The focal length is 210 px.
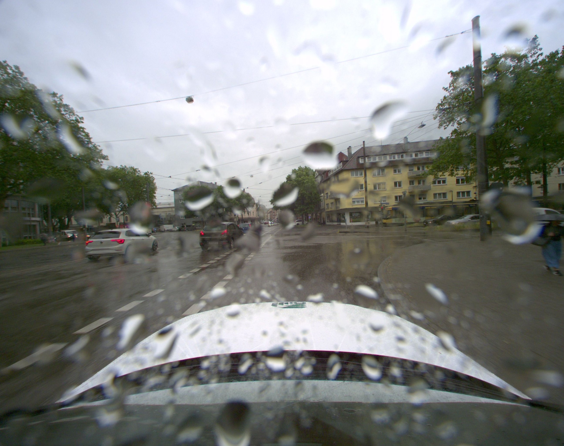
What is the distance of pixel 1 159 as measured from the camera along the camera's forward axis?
22.0m

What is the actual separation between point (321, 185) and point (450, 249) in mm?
51541

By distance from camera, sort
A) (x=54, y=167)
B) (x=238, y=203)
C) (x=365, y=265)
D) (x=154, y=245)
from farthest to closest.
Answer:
(x=238, y=203) → (x=54, y=167) → (x=154, y=245) → (x=365, y=265)

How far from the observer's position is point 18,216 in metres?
34.2

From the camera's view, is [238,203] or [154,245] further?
[238,203]

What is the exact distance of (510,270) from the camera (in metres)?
5.64

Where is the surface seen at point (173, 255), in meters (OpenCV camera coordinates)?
(-5.56, 1.67, 10.44)

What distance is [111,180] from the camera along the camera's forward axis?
52725 mm

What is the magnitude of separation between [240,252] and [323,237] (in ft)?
27.3

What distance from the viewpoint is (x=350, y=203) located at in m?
42.8

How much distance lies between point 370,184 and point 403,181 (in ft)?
19.6

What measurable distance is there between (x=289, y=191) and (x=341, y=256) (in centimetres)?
4807

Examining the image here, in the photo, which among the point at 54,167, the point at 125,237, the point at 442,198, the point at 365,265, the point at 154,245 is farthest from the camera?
the point at 442,198

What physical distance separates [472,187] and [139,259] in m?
51.8

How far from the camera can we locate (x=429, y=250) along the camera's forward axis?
9.12 metres

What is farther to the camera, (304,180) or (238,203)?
(238,203)

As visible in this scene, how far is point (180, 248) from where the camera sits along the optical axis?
13.5 metres

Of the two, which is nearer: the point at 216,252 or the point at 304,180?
the point at 216,252

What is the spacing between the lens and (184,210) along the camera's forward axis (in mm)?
63834

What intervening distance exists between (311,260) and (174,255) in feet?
23.0

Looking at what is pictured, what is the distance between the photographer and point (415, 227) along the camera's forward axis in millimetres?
27410

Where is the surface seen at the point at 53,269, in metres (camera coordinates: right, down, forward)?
(-9.00, 1.83, 8.17)

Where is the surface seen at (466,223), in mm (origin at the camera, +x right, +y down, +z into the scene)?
(17790, 152, 20752)
